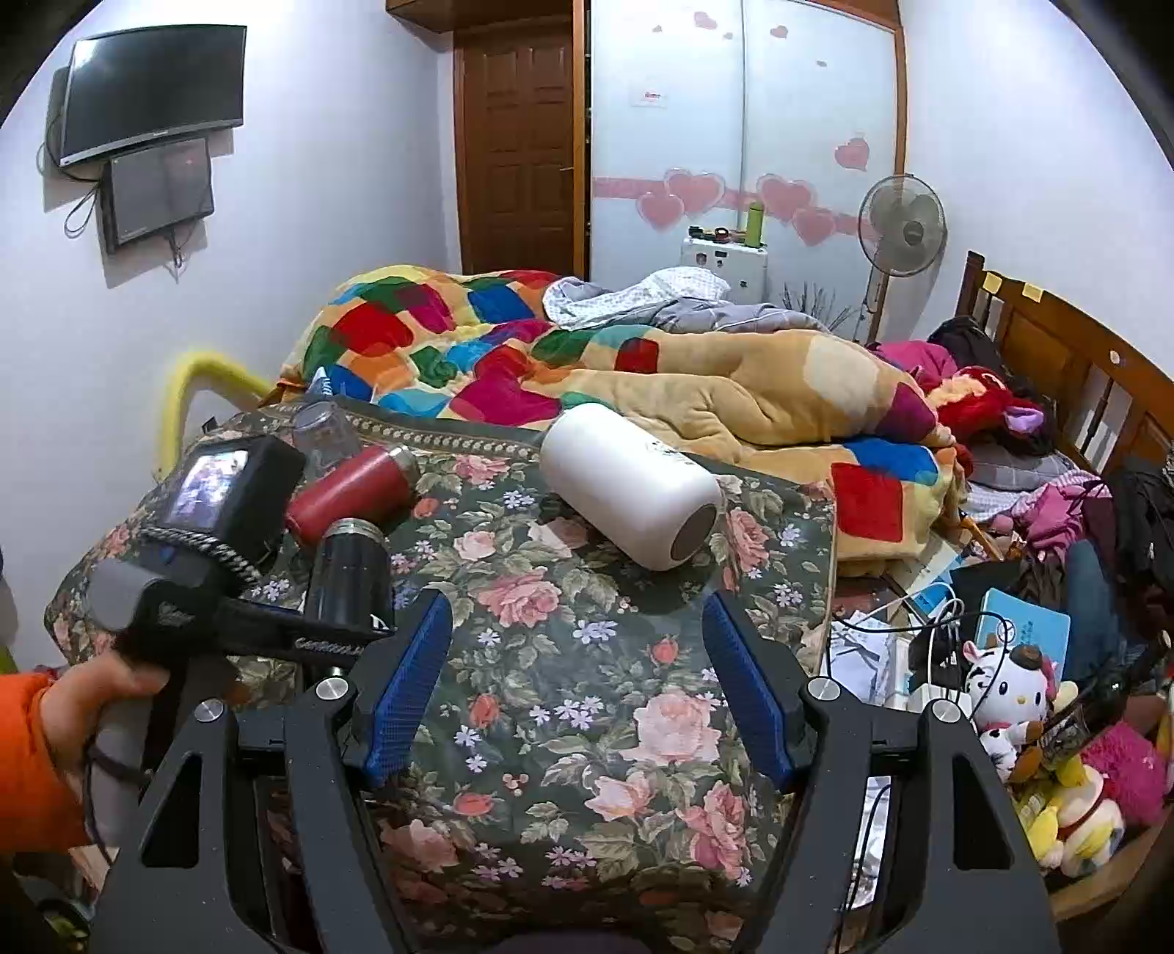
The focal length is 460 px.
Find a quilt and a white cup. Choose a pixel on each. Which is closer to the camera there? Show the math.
Quilt: at (588, 368), depth ≈ 83.3 cm
White cup: at (635, 496), depth ≈ 30.8 cm
Compare the depths: 30.8 < 83.3
Closer: white cup
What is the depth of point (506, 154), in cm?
226.9
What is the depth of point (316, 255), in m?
1.57
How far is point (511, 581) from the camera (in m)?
0.34
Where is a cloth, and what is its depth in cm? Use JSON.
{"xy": [588, 661], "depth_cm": 28.8}
